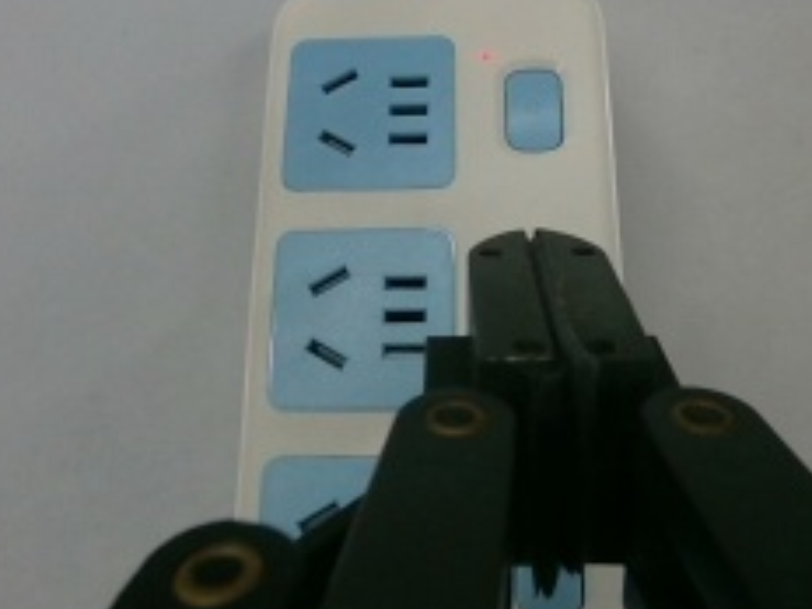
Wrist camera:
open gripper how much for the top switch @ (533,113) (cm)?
1.1 cm.
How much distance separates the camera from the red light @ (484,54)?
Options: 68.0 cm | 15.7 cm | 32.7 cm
15.7 cm
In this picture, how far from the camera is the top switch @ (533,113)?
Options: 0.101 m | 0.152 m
0.152 m
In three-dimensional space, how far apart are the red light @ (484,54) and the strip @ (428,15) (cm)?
1.5 cm.
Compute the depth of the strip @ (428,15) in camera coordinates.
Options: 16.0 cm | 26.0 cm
16.0 cm
